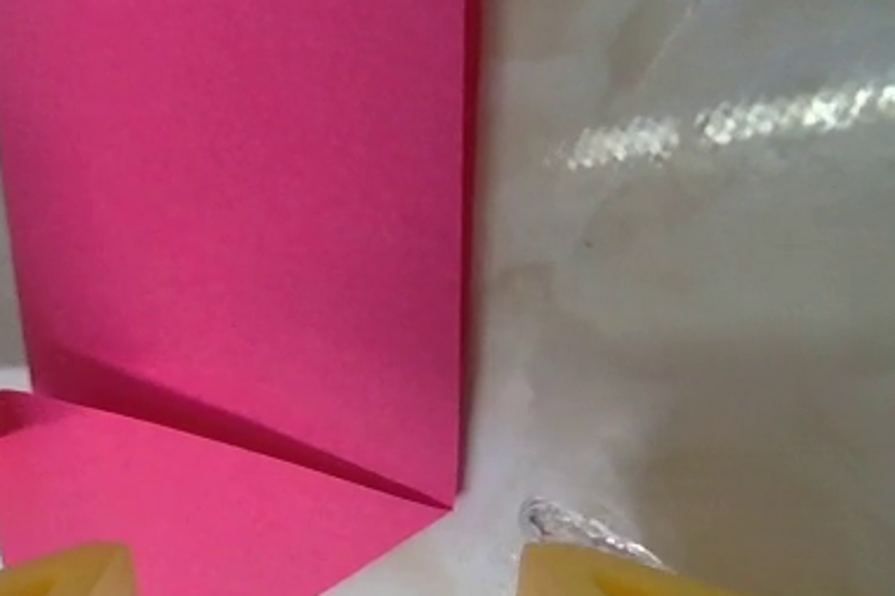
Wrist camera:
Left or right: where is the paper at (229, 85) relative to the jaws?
Left.

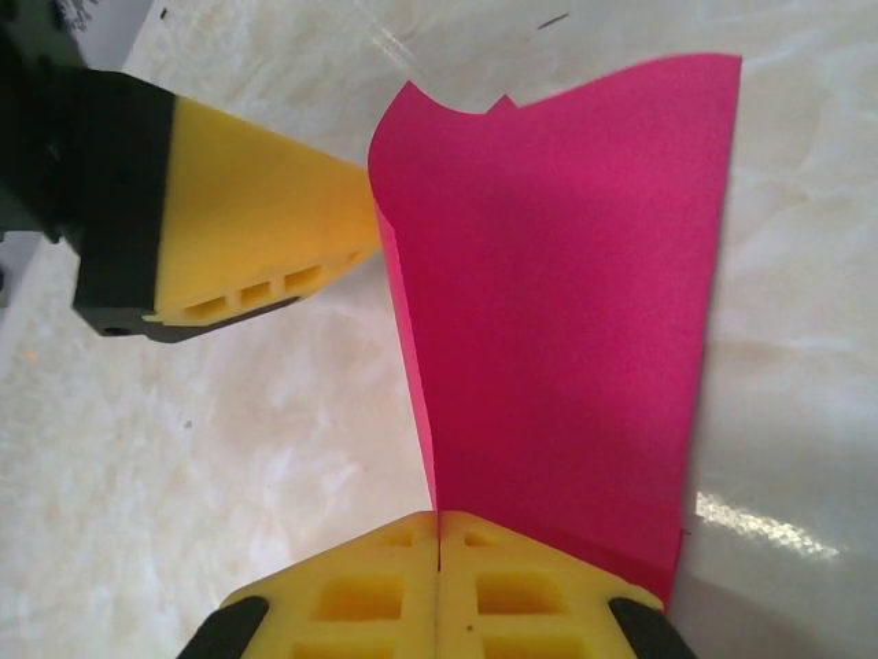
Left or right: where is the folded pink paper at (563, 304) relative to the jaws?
Right.

